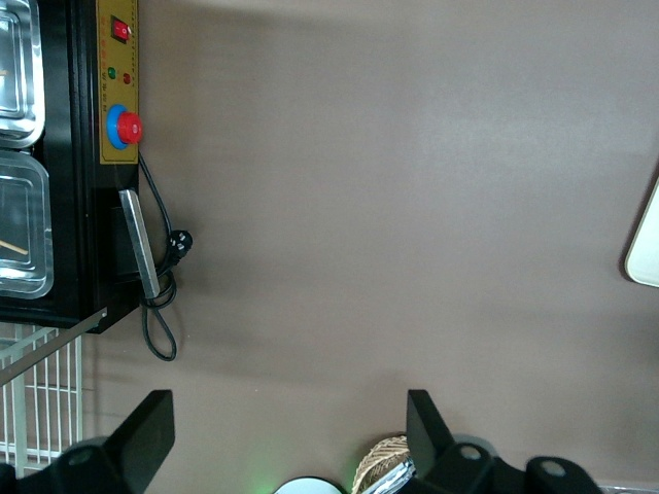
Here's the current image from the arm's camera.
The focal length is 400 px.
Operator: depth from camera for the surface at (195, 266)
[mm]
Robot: 620
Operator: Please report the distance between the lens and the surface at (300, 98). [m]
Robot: 0.551
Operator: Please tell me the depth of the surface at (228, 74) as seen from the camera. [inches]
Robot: 21.5
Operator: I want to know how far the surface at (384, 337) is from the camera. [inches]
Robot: 25.0
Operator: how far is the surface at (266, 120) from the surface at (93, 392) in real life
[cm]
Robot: 54.1
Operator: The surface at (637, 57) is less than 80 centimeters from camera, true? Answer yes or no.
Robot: Yes
